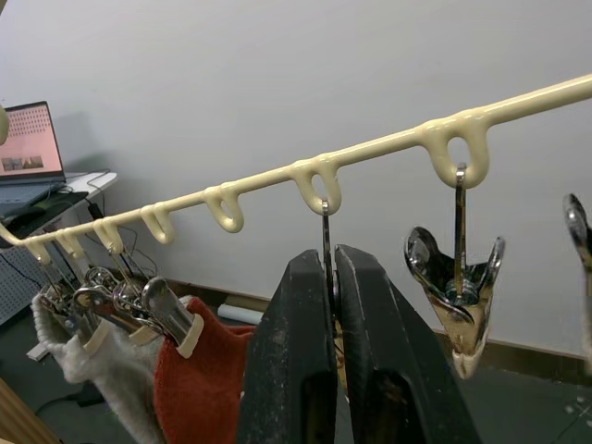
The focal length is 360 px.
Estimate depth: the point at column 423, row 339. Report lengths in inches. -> 2.6 inches
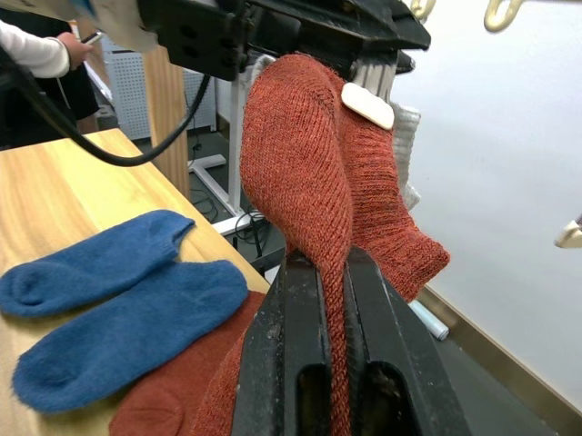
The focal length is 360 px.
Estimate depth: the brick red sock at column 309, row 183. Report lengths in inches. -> 3.6 inches
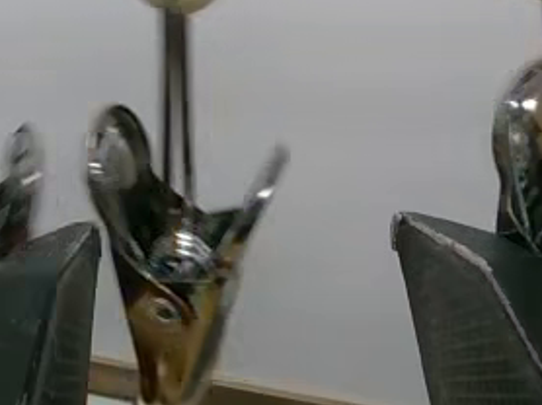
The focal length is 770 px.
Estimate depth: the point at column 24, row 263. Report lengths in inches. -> 3.3 inches
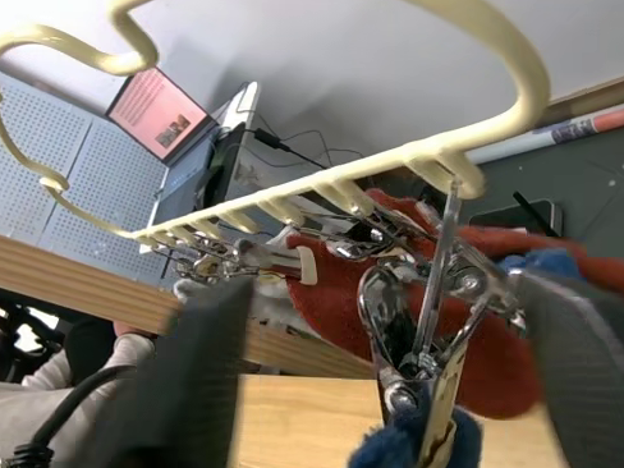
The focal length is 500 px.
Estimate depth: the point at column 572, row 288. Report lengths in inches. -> 3.3 inches
